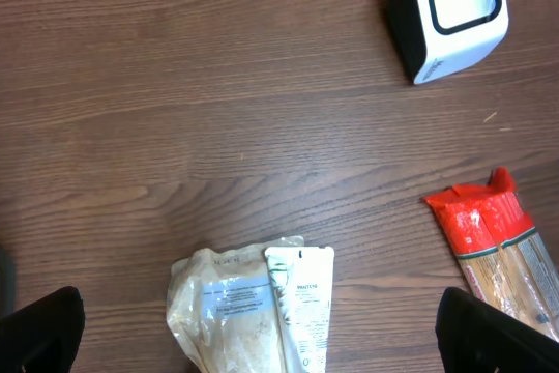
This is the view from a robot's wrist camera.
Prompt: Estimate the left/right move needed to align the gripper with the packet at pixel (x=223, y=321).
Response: Left by 3.1 cm

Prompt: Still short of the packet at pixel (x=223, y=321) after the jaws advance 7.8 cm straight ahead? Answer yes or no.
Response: Yes

